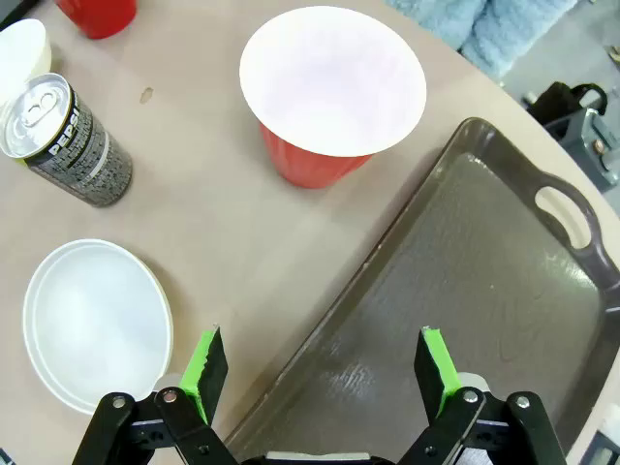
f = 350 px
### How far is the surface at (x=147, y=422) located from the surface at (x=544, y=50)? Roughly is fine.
That's roughly 225 cm.

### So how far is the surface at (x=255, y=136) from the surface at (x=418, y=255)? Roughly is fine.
I get 16 cm.

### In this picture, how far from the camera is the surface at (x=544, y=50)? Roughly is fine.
Looks like 148 cm.

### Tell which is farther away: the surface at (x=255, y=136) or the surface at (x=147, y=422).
It's the surface at (x=255, y=136).

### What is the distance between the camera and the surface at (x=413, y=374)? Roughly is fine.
25 cm from the camera.

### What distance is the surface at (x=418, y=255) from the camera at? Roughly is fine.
The surface at (x=418, y=255) sits about 26 cm away.

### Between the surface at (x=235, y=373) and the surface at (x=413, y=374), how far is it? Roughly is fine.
My estimate is 13 cm.

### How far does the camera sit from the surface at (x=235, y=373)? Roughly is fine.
Somewhere near 24 cm.

